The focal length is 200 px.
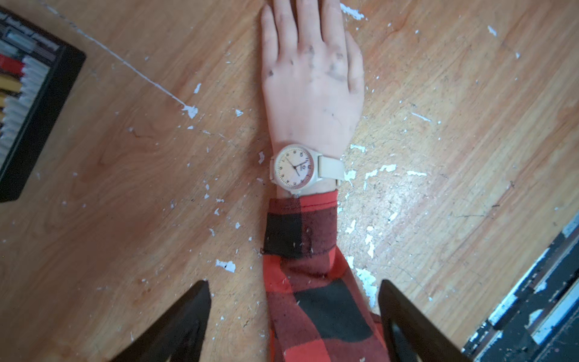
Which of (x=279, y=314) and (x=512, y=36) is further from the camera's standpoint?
(x=512, y=36)

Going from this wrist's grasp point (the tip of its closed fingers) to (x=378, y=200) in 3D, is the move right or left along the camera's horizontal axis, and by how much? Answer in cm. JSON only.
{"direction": "right", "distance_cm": 8.2}

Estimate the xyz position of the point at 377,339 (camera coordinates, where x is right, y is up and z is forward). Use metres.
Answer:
(0.057, -0.104, 0.136)

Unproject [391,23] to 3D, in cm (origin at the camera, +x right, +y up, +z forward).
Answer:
(9.4, 13.5, 19.2)

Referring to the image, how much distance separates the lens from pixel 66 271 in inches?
7.37

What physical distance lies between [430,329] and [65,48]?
0.291 metres

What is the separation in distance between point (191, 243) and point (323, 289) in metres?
0.128

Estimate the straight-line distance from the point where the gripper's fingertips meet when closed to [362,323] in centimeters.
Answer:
7.8

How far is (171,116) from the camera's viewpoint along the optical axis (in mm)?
187

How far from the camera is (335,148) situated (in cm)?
15.6

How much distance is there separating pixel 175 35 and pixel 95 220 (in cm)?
17.6

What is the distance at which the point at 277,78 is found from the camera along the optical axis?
16.0 centimetres

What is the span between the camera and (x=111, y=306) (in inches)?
7.46

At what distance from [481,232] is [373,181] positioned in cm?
11.9

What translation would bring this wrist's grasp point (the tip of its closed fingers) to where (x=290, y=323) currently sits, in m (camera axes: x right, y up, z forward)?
(-0.002, -0.049, 0.051)

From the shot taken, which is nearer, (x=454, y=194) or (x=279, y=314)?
(x=279, y=314)

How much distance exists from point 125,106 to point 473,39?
334 millimetres

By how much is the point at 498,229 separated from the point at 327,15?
0.814 feet

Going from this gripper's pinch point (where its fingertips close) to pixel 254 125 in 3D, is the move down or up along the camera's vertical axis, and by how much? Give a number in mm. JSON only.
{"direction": "up", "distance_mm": 94}

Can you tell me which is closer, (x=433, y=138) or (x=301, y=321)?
(x=301, y=321)

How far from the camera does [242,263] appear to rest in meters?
0.193

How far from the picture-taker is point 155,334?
0.065 m

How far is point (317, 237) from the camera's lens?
0.145 m

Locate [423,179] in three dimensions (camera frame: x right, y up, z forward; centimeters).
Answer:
(12.6, -0.4, 19.7)

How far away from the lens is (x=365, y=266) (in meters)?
0.197
